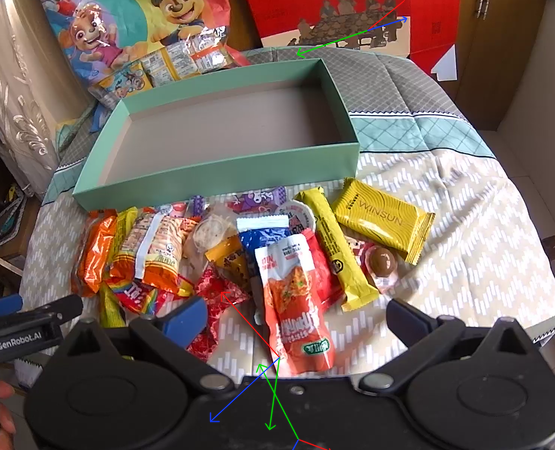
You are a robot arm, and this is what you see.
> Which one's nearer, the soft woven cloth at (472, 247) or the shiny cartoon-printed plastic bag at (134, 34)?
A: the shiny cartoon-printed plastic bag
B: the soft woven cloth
B
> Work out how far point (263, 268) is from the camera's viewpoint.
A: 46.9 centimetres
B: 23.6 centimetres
B
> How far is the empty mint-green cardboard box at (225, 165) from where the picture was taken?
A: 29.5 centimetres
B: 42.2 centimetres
A
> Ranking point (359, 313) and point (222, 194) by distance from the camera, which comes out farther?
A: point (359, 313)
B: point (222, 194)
B
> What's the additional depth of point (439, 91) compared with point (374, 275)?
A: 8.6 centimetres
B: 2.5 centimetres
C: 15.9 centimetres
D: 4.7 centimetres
C
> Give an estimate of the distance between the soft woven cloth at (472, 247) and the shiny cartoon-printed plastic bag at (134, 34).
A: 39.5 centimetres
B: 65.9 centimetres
B
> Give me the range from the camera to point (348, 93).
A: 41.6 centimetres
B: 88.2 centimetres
A
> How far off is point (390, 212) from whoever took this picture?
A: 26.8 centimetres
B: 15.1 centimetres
A
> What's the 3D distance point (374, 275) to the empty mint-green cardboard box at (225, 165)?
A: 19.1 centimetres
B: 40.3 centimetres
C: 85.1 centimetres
A
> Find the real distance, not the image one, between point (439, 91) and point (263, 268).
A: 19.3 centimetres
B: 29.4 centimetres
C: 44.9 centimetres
C
